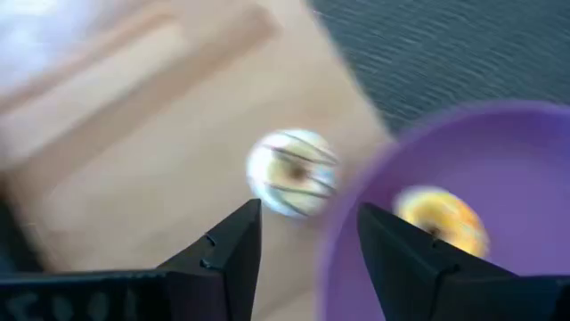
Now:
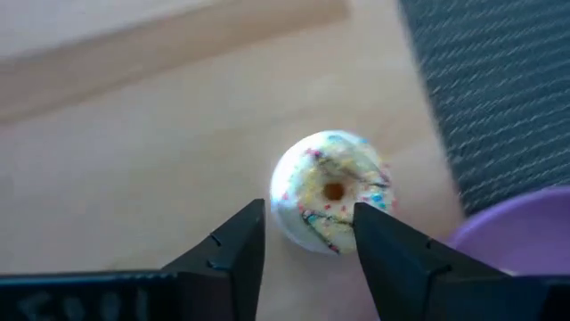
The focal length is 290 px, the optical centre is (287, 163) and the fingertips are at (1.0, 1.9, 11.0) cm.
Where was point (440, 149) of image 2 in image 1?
[367, 104]
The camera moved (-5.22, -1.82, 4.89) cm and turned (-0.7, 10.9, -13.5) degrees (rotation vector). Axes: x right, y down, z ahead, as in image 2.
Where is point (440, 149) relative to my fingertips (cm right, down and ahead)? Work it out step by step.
In image 1: (367, 104)
Lens distortion: small
Without the rotation = (367, 104) rotated by (0.7, -10.9, 13.5) degrees = (322, 116)
Parallax in x = 322 - 440 = -118 px
Pixels from centre = 322 - 287 = 35 px
Depth = (focal length * move right - pixels from centre * move ahead) / parallax = (290 * (-5.22) - 35 * 4.89) / (-118) = (-1513.8 - 171.15) / (-118) = -1684.95 / (-118) = 14.3 cm
Right of the camera = (x - centre x) * depth / focal length = (440 - 287) * 14.3 / 290 = 7.5 cm
Down from the camera = (y - centre y) * depth / focal length = (149 - 163) * 14.3 / 290 = -0.7 cm
From the fingertips = (right, down, depth) - fingertips = (7.5, -0.7, 14.3) - (1.0, 1.9, 11.0) = (6.5, -2.6, 3.3) cm
Between the fingers? no
